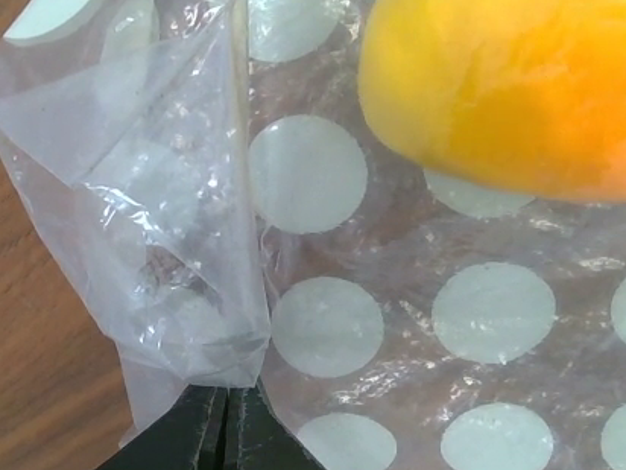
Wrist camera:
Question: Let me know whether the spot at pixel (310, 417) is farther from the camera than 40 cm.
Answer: nope

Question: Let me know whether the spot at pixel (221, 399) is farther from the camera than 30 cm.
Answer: nope

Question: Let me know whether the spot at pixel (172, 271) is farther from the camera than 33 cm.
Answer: nope

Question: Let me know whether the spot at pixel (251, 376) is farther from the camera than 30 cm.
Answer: nope

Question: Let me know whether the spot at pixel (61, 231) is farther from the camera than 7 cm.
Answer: yep

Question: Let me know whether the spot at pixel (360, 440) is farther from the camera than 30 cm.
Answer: nope

